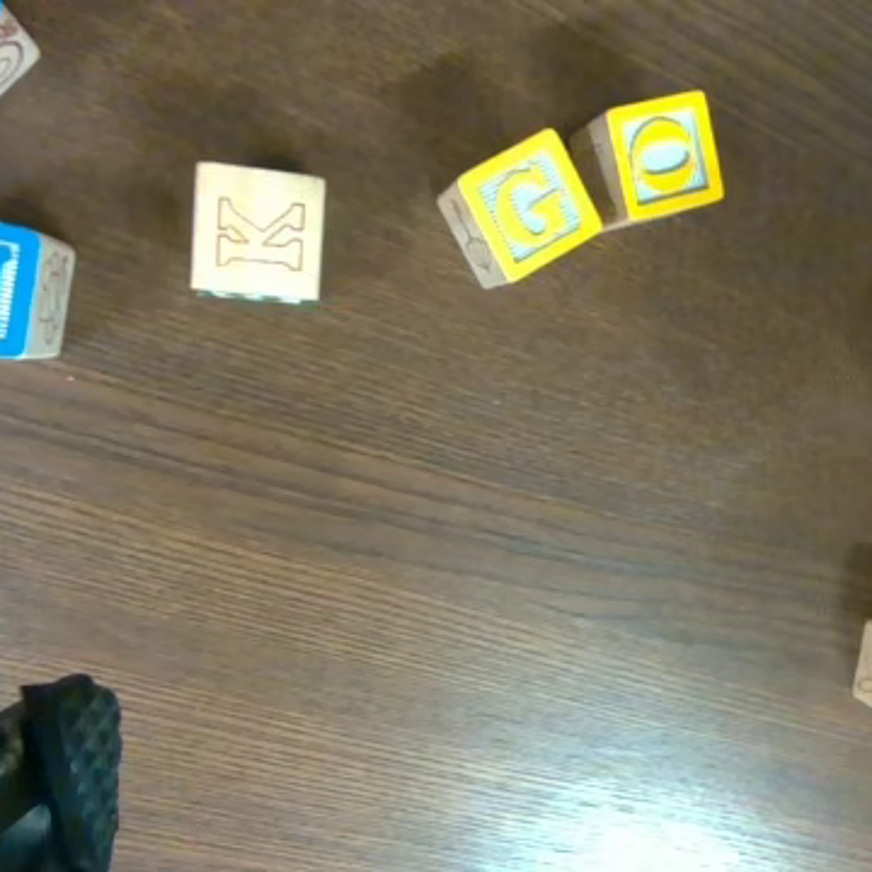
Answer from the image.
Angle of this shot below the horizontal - 78°
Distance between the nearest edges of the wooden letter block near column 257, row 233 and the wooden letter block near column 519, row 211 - 32mm
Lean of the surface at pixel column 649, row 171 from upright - 89°
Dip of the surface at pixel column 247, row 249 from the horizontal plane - 0°
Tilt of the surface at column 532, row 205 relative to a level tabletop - 0°
